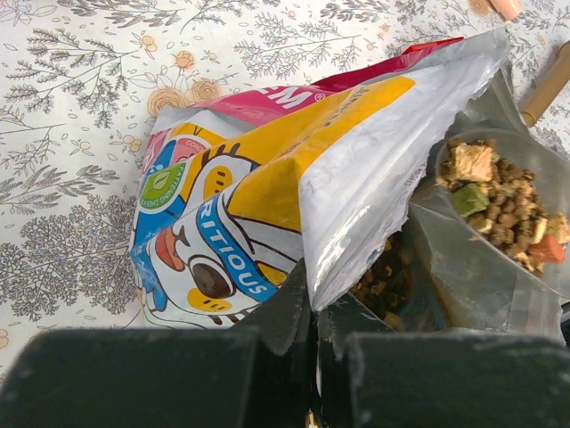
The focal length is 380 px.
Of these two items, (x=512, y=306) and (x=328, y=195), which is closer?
(x=328, y=195)

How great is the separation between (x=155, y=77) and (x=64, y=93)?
8.2 centimetres

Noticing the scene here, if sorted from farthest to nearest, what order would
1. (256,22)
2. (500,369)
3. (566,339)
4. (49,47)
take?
(566,339) > (256,22) > (49,47) > (500,369)

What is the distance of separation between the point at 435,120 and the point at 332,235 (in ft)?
0.17

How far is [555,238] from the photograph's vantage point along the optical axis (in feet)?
0.59

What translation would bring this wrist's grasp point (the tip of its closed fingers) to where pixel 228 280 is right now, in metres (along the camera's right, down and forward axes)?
(-0.038, 0.011, 0.035)

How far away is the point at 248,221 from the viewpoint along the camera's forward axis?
153 mm

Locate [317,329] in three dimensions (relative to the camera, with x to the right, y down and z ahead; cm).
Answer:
(0.7, 2.5, 8.3)

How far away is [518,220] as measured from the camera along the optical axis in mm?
180

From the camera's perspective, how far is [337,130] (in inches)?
4.94

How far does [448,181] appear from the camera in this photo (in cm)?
17.8

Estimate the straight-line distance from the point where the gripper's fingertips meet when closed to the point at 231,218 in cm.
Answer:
3.9

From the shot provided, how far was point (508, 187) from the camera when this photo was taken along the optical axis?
18.2 cm

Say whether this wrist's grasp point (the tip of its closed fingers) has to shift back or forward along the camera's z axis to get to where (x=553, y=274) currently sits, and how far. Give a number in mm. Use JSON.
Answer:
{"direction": "forward", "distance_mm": 29}

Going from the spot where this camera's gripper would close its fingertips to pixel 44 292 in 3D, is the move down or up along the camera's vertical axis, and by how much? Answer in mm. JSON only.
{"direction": "down", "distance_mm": 45}

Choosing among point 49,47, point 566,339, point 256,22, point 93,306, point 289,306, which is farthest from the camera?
point 566,339

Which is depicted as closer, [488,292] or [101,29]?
[488,292]

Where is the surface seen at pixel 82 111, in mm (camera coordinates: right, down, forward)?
(-186, -95, 372)

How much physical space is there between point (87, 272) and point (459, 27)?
574mm

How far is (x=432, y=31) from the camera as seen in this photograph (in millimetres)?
527

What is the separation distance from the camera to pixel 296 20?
0.46 metres

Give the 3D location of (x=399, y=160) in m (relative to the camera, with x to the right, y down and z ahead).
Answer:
(0.035, -0.016, 0.114)

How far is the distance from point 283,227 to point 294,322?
62mm

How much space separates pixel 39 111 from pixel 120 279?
167 mm

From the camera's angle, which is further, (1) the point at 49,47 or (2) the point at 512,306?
(1) the point at 49,47

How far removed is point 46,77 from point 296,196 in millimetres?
344

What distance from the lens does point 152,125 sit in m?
0.39
